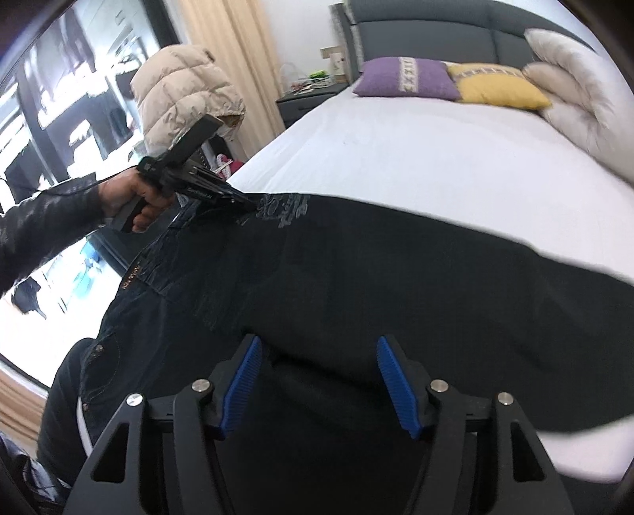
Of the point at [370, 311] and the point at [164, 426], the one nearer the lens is the point at [164, 426].
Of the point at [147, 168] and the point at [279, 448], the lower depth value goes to the point at [279, 448].
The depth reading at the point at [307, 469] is 12.3 cm.
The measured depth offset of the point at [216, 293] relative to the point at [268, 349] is 5.3 cm.
